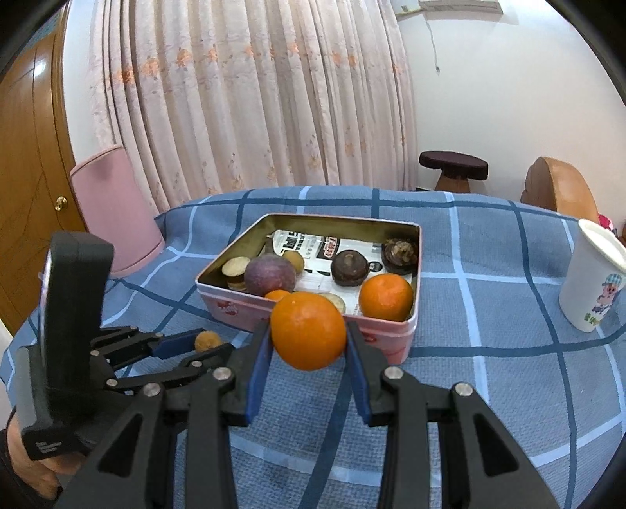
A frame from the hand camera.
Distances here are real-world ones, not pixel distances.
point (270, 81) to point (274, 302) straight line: 131 cm
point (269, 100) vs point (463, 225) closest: point (463, 225)
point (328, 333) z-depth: 10 cm
